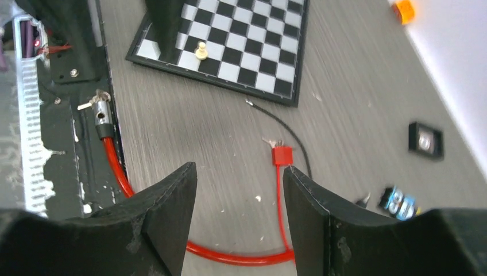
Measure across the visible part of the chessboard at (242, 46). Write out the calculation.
Real size ≈ 32.2 cm
Endpoints: (135, 35), (303, 53)
Size in pixels = √((303 − 135)² + (53 − 35)²) = 169 px
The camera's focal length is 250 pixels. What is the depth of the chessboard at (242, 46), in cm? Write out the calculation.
Distance = focal length × real size / size in pixels = 250 × 32.2 / 169 = 47.6 cm
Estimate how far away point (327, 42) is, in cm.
56.2
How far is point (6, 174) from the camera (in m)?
0.341
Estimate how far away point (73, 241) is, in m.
0.046
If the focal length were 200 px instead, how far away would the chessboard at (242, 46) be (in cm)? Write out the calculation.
Distance = focal length × real size / size in pixels = 200 × 32.2 / 169 = 38.1 cm
